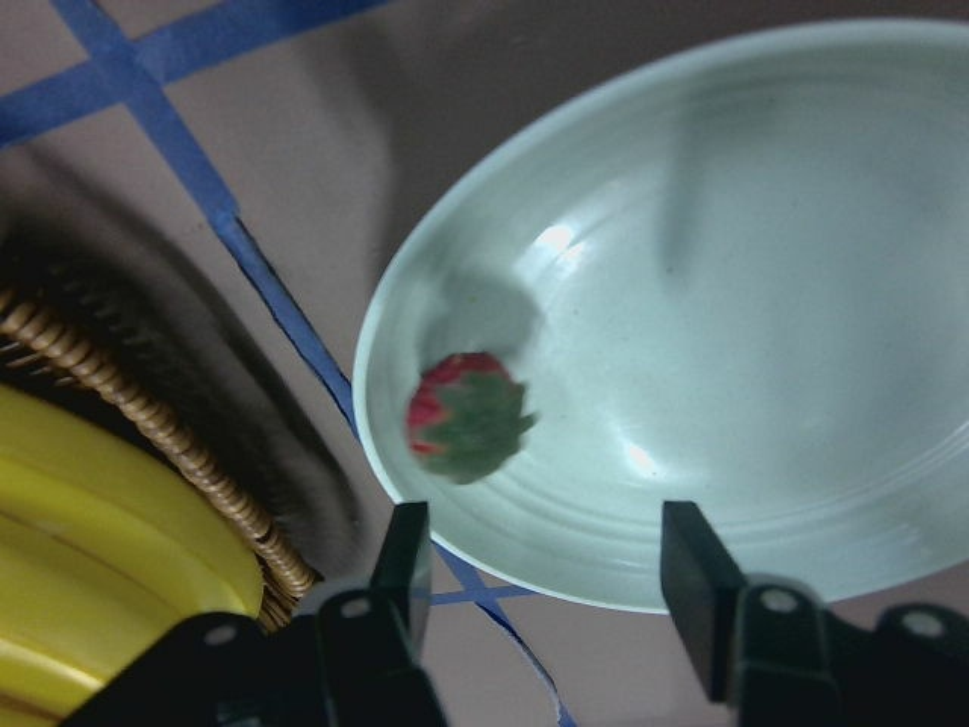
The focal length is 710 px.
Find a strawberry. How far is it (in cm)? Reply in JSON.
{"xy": [465, 423], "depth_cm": 18.6}
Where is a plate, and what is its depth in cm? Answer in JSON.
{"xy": [712, 258], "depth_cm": 16.3}
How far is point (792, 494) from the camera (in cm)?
22.7
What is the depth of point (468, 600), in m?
0.306
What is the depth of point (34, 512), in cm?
18.1
